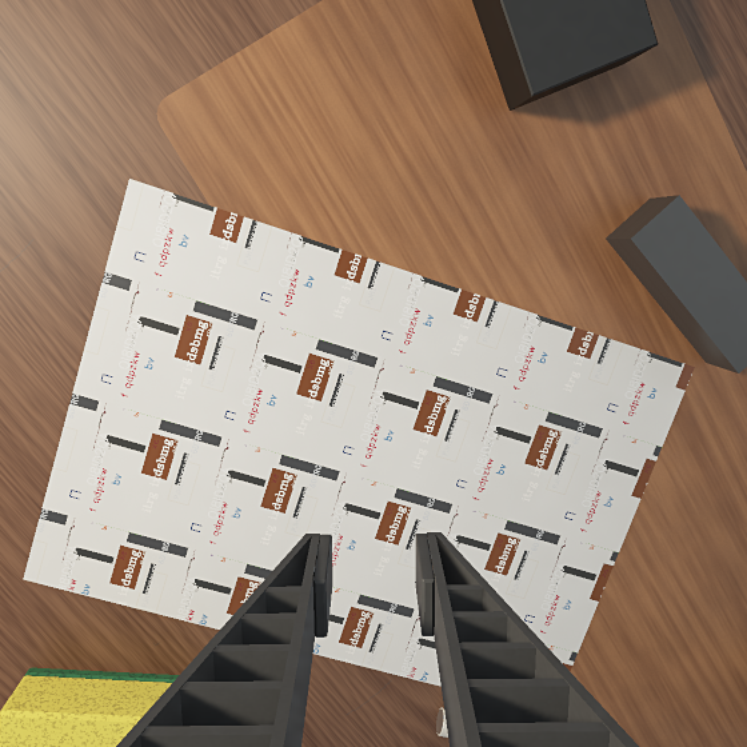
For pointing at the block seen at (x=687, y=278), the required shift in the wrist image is up.
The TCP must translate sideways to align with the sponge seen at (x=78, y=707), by 144 millimeters to the left.
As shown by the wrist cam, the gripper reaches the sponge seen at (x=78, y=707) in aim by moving down.
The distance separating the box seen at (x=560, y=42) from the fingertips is 246 millimeters.
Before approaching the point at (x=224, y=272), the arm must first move 71 millimeters to the left and 43 millimeters up.
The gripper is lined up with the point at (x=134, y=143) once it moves 110 millimeters to the left and 103 millimeters up.
